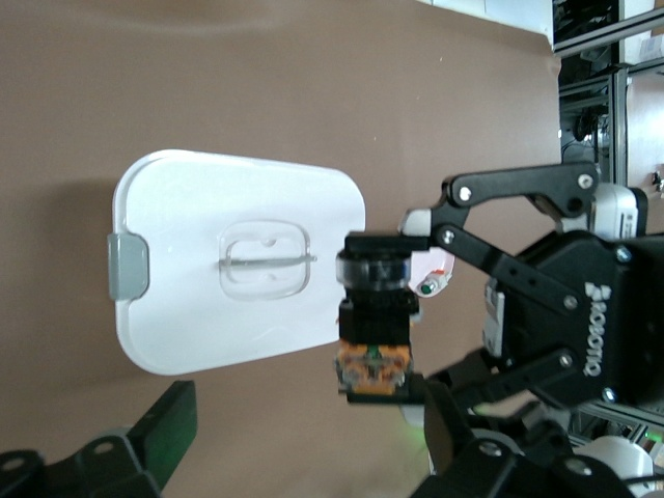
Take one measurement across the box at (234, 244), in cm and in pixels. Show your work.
Physical size ≈ 24.1 cm
Edge pixels: (220, 366), (245, 158)
Apparent size = sqrt((245 - 220)^2 + (366 - 158)^2) = 209 px
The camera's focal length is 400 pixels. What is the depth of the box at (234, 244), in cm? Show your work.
Distance = focal length * physical size / apparent size = 400 * 24.1 / 209 = 46.1 cm
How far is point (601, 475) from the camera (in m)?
0.094
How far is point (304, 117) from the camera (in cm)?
69.1
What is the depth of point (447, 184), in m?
0.204
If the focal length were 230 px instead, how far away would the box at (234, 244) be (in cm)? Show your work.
Distance = focal length * physical size / apparent size = 230 * 24.1 / 209 = 26.5 cm
